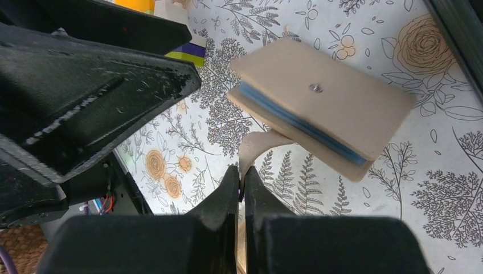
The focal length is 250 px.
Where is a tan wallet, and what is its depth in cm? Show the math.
Location: (344, 104)
Edge pixels: (252, 53), (388, 142)
Size in pixels = √((388 - 252)² + (142 - 53)²) = 163 px
Actual size ≈ 10.2 cm
Distance = focal length × actual size / size in pixels = 250 × 10.2 / 163 = 15.6 cm
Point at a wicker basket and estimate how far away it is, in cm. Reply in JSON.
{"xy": [22, 240], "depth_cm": 51.4}
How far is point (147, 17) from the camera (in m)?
0.179
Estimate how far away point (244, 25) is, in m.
0.231
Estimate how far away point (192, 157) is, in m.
0.284
